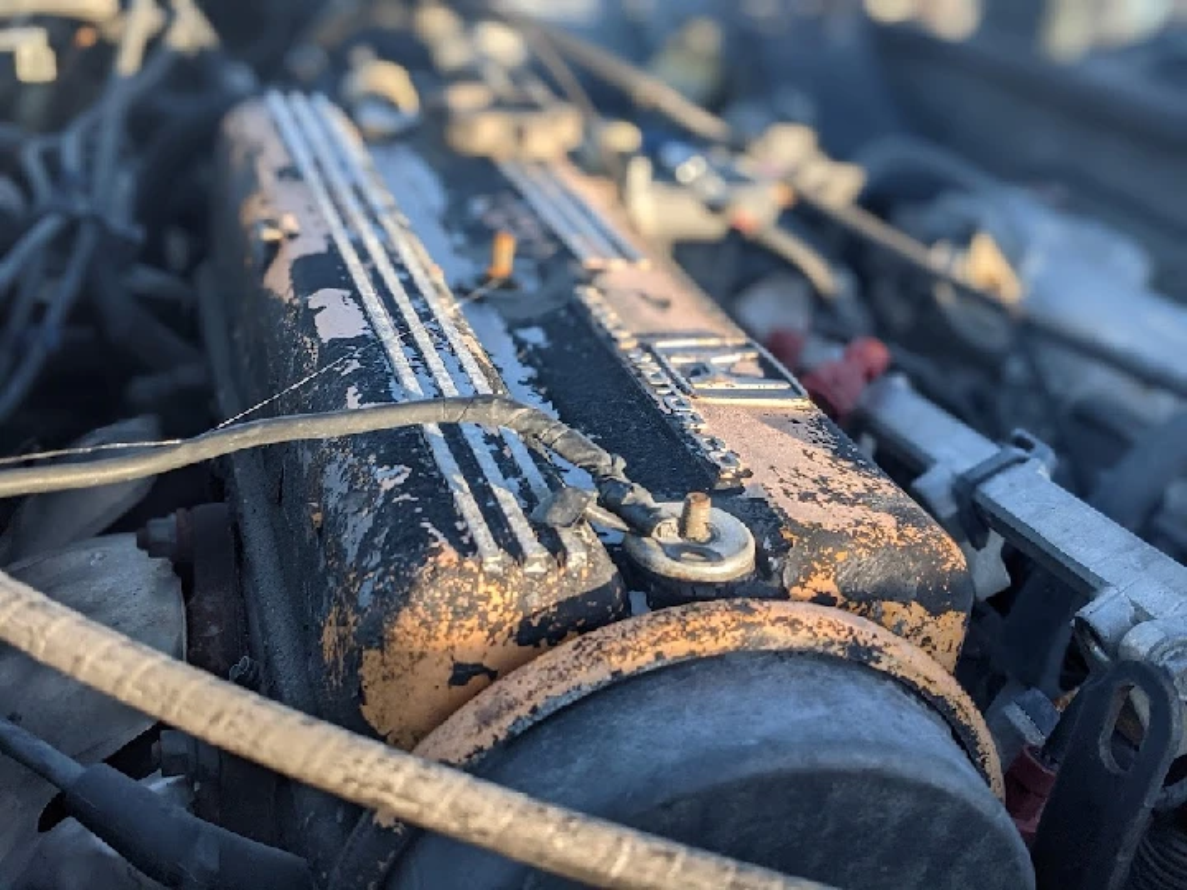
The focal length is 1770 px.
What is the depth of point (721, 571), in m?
0.52
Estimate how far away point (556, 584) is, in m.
0.51
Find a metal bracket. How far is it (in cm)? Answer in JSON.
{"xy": [991, 470], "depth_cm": 64.4}
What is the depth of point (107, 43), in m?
0.96
